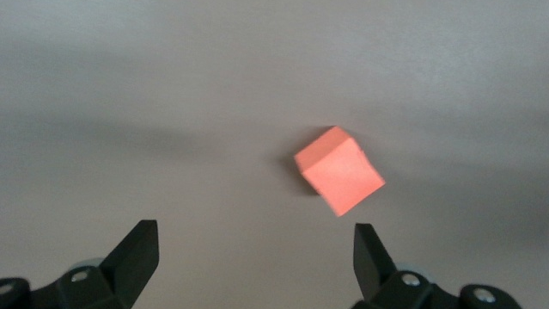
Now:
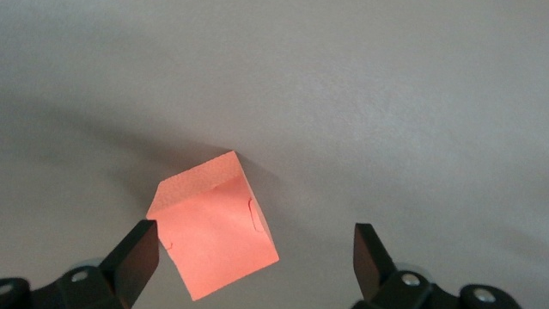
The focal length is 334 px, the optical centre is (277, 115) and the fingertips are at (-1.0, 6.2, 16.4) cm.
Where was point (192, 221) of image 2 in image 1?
[328, 171]
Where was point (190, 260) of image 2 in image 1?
[332, 193]
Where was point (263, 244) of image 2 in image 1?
[374, 176]
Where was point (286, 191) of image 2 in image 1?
[380, 145]
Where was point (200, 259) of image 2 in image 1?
[338, 192]
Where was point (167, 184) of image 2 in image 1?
[301, 156]
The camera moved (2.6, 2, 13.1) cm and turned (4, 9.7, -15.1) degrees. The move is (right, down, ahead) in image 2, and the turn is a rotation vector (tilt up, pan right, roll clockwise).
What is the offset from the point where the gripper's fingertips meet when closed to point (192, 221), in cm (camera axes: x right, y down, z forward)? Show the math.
In image 1: (328, 171)
Lens distortion: small
Without the rotation = (328, 171) rotated by (-4, -9.7, 15.1) degrees = (253, 199)
Disparity in x = 253 - 192 = 61 px
Pixels from centre = 253 - 277 = -24 px
Depth = (focal length * move right - pixels from centre * move ahead) / disparity = (334 * 2.6 - (-24) * 13.1) / 61 = (868.4 - (-314.4)) / 61 = 1182.8 / 61 = 19.4 cm
Right of the camera = (x - centre x) * depth / focal length = (192 - 277) * 19.4 / 334 = -4.9 cm
Down from the camera = (y - centre y) * depth / focal length = (221 - 115) * 19.4 / 334 = 6.2 cm
From the fingertips = (right, down, depth) - fingertips = (-4.9, 6.2, 19.4) - (-1.0, 6.2, 16.4) = (-3.9, 0.0, 3.0) cm
Between the fingers? no
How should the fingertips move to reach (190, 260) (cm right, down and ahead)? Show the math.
In image 1: (332, 193)
Lens distortion: small
Without the rotation = (332, 193) rotated by (-4, -9.7, 15.1) degrees = (251, 221)
Disparity in x = 251 - 190 = 61 px
Pixels from centre = 251 - 277 = -26 px
Depth = (focal length * move right - pixels from centre * move ahead) / disparity = (334 * 2.6 - (-26) * 13.1) / 61 = (868.4 - (-340.6)) / 61 = 1209 / 61 = 19.8 cm
Right of the camera = (x - centre x) * depth / focal length = (190 - 277) * 19.8 / 334 = -5.2 cm
Down from the camera = (y - centre y) * depth / focal length = (260 - 115) * 19.8 / 334 = 8.6 cm
From the fingertips = (right, down, depth) - fingertips = (-5.2, 8.6, 19.8) - (-1.0, 6.2, 16.4) = (-4.2, 2.4, 3.4) cm
Between the fingers? no
